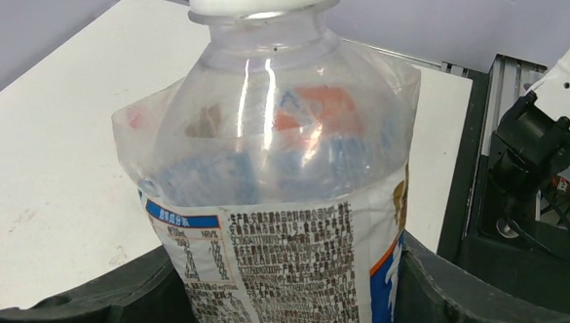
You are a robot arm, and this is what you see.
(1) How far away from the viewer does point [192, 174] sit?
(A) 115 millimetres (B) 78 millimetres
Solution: B
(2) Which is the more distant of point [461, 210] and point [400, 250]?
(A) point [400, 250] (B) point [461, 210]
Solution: B
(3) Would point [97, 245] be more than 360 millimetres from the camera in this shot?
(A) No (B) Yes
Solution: B
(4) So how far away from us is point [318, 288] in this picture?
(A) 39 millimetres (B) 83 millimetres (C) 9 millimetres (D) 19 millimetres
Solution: B
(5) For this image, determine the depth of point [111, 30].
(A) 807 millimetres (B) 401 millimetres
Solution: A
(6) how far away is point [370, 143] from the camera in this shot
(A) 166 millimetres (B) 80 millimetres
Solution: B
